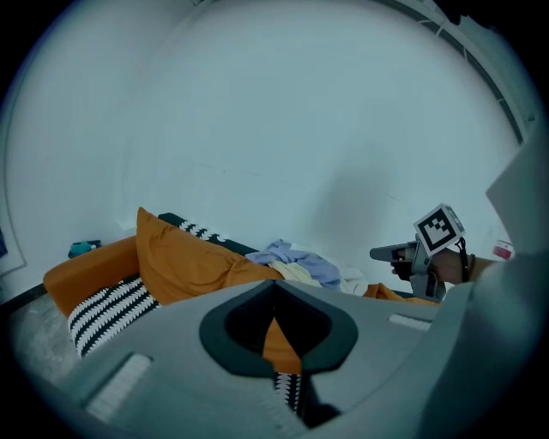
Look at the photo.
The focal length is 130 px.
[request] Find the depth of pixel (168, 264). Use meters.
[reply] 0.354 m.
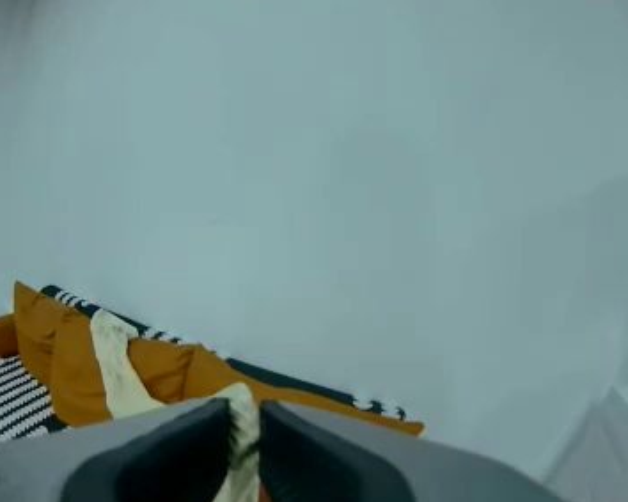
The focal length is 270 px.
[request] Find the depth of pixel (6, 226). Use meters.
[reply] 0.913 m.
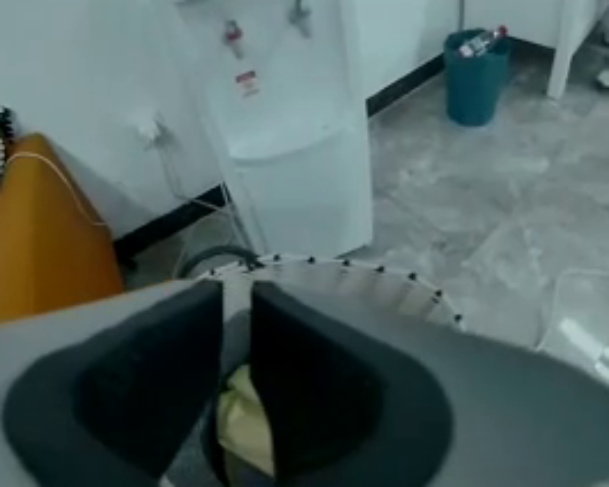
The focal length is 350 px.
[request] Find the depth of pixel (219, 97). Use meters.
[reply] 0.504 m.
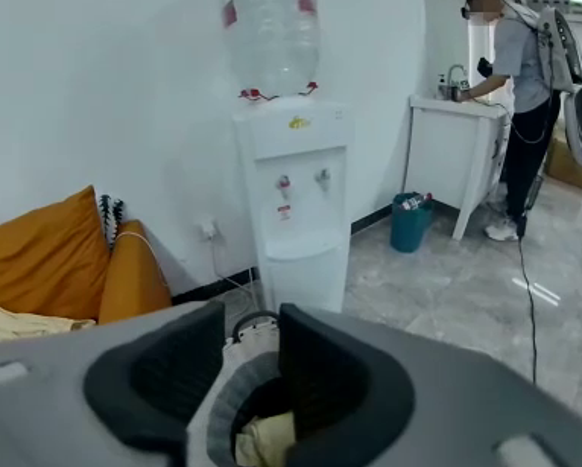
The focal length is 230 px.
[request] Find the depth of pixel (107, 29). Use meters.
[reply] 0.374 m.
